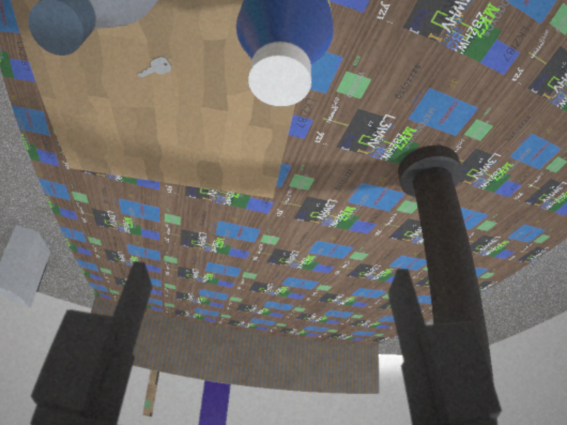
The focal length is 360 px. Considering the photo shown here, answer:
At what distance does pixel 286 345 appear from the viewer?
4.098 ft

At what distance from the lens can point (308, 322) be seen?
1095 millimetres

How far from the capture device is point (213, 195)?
0.551 meters

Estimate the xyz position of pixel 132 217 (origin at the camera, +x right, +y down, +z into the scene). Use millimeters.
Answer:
(-280, 13, 628)

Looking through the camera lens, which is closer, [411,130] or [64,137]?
[411,130]

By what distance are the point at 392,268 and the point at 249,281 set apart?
32.5cm

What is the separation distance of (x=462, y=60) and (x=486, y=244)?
447 millimetres

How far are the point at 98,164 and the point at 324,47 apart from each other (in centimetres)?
43.5

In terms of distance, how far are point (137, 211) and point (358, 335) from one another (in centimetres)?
91.9

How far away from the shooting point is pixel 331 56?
338 mm

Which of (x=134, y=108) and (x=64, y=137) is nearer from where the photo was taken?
(x=134, y=108)

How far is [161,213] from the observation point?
23.91 inches

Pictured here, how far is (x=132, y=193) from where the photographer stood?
56.1cm

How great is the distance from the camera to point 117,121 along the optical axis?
0.422 m

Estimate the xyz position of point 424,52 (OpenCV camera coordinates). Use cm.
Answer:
(14.6, -16.0, 32.3)

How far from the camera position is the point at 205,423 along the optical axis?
7.133 feet
